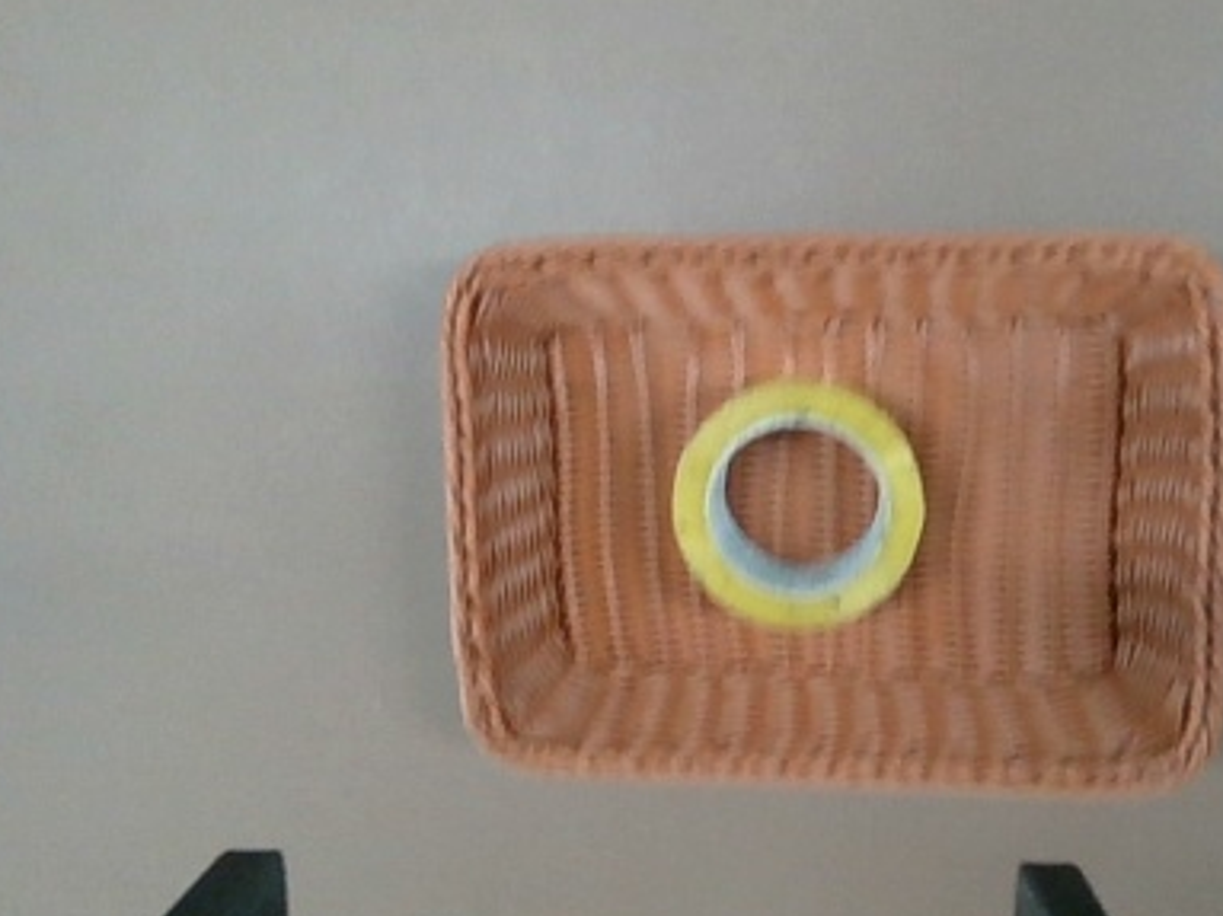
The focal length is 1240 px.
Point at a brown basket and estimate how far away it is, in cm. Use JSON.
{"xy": [1045, 655], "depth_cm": 60.8}
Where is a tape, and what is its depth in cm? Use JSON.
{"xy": [790, 595], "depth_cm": 57.1}
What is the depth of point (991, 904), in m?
0.631
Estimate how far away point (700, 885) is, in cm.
64.7
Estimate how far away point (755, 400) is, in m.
0.561
